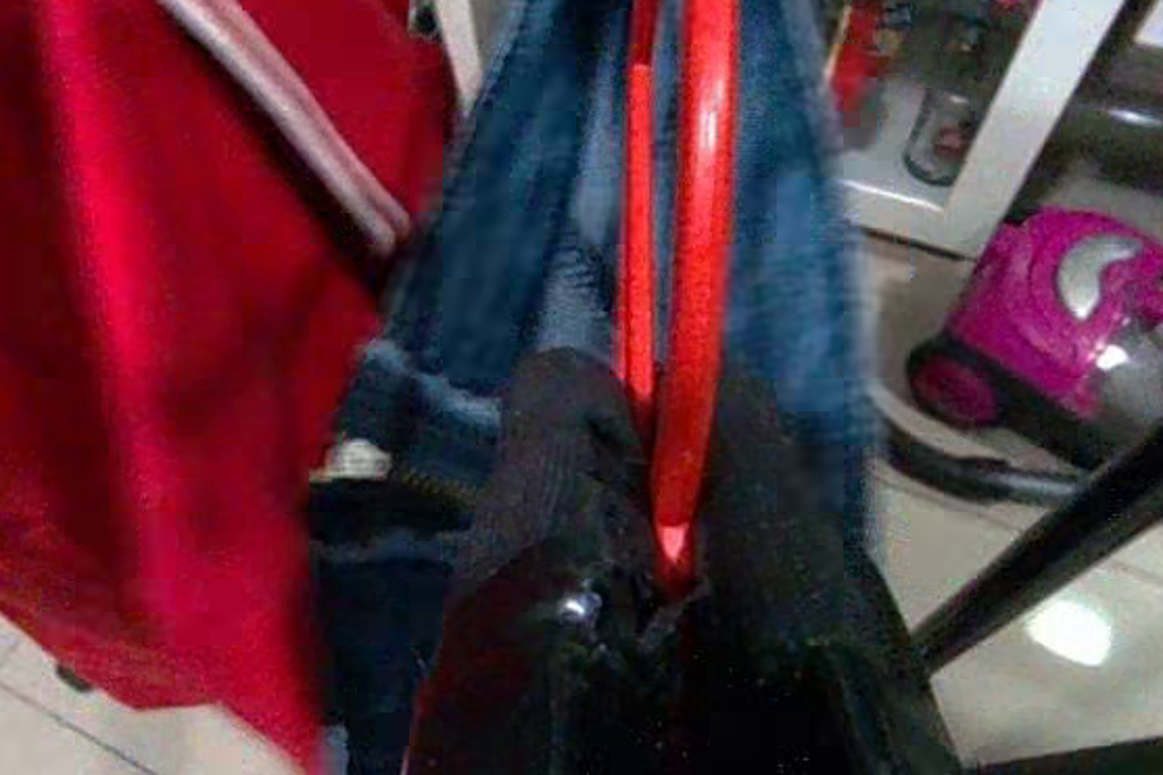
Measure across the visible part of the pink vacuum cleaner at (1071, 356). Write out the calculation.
Physical size ≈ 23.1 cm
Edges: (1019, 431), (1154, 240)
Size in the image = sqrt((1154 - 1019)^2 + (431 - 240)^2) = 234 px
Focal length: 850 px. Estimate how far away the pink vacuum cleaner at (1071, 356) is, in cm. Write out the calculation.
Distance from the camera = focal length * physical size / size in the image = 850 * 23.1 / 234 = 83.9 cm
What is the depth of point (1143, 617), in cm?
82.2
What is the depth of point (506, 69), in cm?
16.9
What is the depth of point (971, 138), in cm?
97.0
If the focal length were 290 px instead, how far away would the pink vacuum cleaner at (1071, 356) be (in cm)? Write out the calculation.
Distance from the camera = focal length * physical size / size in the image = 290 * 23.1 / 234 = 28.6 cm
